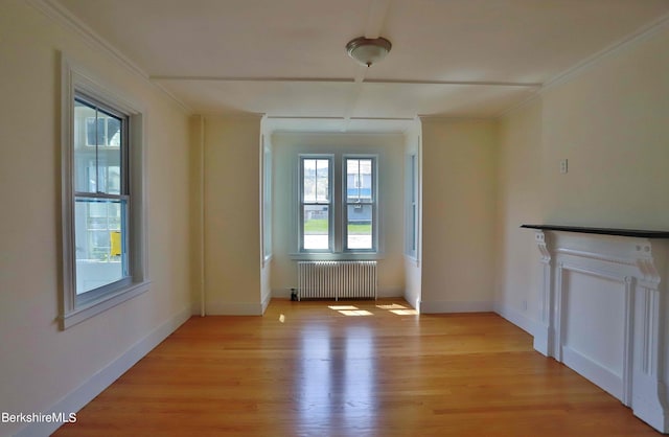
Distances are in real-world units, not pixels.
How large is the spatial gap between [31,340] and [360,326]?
2856mm

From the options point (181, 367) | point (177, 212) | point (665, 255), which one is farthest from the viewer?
point (177, 212)

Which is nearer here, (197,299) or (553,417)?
(553,417)

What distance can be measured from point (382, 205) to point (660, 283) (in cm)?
339

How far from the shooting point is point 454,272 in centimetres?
434

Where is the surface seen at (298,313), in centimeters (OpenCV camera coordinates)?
(-48, 125, 435)

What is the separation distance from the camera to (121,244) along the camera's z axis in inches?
114

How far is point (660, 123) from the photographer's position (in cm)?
212

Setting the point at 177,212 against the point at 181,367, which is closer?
the point at 181,367

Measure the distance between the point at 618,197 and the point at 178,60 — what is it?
353 cm

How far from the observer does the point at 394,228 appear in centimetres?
515

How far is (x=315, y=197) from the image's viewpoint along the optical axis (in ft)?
16.9

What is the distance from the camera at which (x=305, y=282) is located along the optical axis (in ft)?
16.3

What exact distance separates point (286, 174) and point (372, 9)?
3285 mm

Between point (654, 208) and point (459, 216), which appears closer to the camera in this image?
point (654, 208)

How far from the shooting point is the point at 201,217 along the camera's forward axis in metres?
4.18

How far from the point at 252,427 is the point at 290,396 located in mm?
379

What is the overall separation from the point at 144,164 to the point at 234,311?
6.98ft

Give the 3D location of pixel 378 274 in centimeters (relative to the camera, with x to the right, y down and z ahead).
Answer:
(69, 87, 513)

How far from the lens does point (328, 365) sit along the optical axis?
9.36 feet

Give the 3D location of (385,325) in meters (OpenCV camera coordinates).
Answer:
(0.59, 1.25, 3.86)

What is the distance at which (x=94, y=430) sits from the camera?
2012 millimetres

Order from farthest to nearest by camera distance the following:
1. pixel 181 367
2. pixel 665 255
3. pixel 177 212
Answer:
pixel 177 212, pixel 181 367, pixel 665 255
